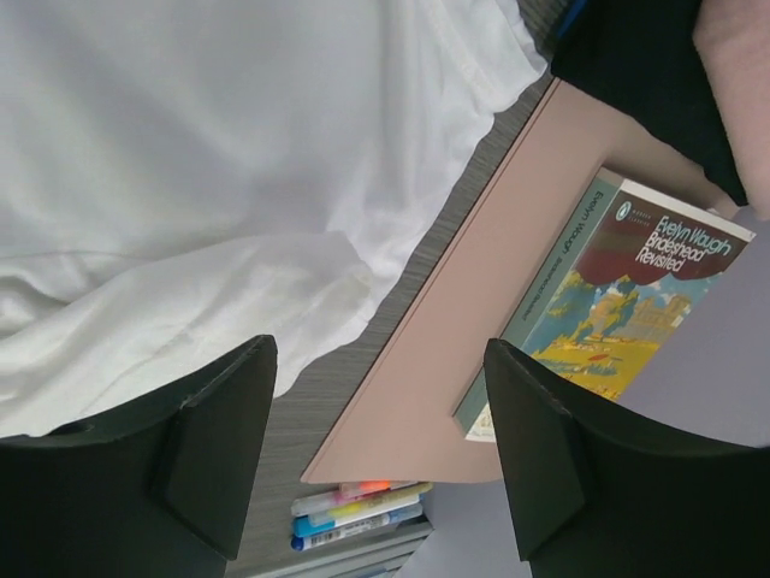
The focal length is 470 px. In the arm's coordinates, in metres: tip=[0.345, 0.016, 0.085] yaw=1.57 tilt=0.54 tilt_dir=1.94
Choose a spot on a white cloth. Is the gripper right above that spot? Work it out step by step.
White cloth: at (229, 171)
Spot straight below the gripper: (322, 270)
Error right in the picture ~ -0.023 m
Error up in the picture ~ 0.037 m
Picture right, in the arm's axes = (cos(yaw), sin(yaw)) = (cos(1.57), sin(1.57)) = (0.001, 1.000)
Picture up, in the arm's axes = (-sin(yaw), cos(yaw)) = (-1.000, 0.001)
Move = error right * picture right + error up * picture up = -0.023 * (0.001, 1.000) + 0.037 * (-1.000, 0.001) = (-0.037, -0.023) m
Goal = tip + move = (0.345, 0.016) + (-0.037, -0.023) = (0.308, -0.007) m
Distance to move = sqrt((-0.037)**2 + (-0.023)**2) = 0.044 m
Lined up (within 0.02 m)? 0.044 >= 0.02, so no
